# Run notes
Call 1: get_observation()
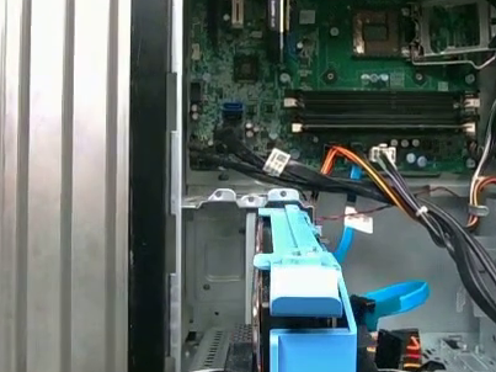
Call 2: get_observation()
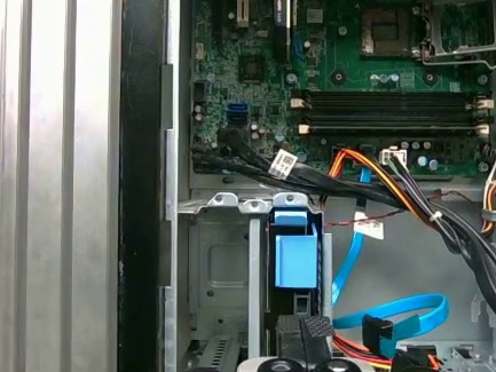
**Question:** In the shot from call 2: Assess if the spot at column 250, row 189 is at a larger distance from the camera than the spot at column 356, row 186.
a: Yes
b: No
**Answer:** a

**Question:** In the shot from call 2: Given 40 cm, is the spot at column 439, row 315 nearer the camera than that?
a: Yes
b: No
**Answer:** a

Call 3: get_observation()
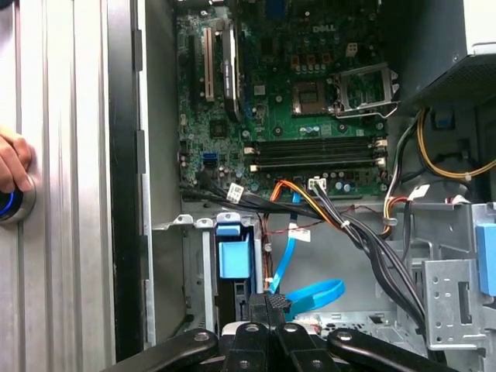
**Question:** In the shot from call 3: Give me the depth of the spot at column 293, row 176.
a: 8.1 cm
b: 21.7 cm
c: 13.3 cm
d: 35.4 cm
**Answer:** d

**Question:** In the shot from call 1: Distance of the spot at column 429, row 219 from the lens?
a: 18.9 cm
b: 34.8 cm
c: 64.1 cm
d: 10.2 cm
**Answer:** b

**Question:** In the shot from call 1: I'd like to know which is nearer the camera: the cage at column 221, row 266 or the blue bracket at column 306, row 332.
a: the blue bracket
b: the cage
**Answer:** a

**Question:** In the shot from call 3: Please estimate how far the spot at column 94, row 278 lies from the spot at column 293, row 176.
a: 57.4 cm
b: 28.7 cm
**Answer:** b

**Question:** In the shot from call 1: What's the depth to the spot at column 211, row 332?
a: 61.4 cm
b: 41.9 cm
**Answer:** b

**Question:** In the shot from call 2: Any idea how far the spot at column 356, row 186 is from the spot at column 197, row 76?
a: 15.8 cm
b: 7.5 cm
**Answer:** a

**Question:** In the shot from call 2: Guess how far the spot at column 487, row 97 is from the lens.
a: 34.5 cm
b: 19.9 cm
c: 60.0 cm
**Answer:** a

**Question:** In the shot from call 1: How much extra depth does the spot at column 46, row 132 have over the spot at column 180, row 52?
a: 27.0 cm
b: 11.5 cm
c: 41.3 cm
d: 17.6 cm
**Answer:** d

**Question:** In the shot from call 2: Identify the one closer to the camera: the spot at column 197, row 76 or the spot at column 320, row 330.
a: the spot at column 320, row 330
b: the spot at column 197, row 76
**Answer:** a

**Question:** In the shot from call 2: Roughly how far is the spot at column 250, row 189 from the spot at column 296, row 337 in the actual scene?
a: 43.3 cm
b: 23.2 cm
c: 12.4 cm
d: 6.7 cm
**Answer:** b

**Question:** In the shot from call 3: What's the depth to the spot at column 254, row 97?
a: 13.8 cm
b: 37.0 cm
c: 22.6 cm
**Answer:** b

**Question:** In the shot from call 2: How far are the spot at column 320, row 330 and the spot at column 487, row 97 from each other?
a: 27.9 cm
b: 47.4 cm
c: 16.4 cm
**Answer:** a

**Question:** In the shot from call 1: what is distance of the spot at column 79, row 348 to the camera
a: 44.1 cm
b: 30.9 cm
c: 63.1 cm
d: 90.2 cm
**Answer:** a

